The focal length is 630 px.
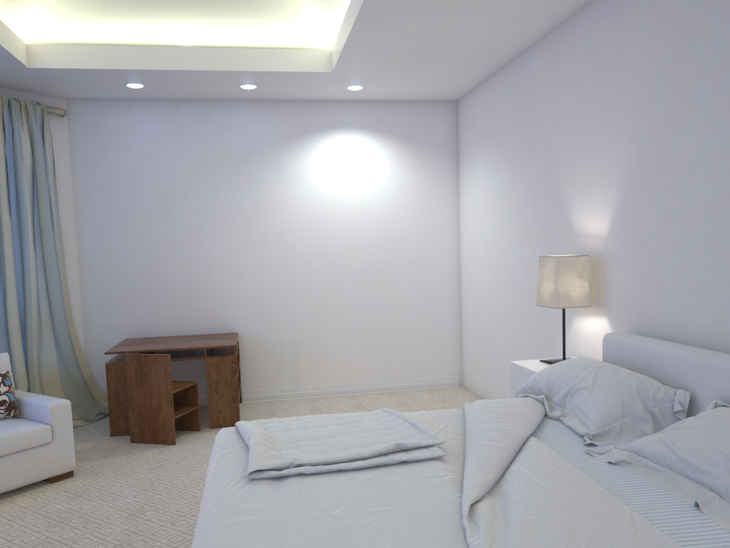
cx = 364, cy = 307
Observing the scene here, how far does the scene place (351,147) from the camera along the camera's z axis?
5337 millimetres

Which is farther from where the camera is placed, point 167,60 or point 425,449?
point 167,60

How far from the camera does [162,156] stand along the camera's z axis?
5082 millimetres

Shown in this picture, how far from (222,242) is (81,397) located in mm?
1643

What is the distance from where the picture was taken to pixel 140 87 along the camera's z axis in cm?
463

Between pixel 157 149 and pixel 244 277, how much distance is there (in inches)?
48.5

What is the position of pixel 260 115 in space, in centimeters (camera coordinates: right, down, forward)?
(-86, -158, 518)

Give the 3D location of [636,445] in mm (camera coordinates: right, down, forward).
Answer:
(914, 463, 2127)

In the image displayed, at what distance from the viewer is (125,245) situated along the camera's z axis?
5.09 m

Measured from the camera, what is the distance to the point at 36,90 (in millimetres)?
4661

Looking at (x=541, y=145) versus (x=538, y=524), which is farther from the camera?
(x=541, y=145)

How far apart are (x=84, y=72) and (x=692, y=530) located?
435 centimetres

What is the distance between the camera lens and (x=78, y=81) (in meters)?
4.46

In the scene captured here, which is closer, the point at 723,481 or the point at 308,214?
the point at 723,481

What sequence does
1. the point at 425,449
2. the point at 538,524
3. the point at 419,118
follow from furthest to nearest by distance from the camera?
the point at 419,118
the point at 425,449
the point at 538,524

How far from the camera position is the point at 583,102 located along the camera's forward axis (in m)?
3.42

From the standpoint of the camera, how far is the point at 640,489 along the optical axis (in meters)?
1.90

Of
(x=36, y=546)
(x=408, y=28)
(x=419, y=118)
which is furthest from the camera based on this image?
(x=419, y=118)

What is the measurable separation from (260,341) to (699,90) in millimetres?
3760

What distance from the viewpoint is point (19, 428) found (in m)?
3.41

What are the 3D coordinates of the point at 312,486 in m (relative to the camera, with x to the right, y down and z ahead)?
(-0.16, 0.55, 1.95)

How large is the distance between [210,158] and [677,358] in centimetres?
390

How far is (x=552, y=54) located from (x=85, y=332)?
4.00m
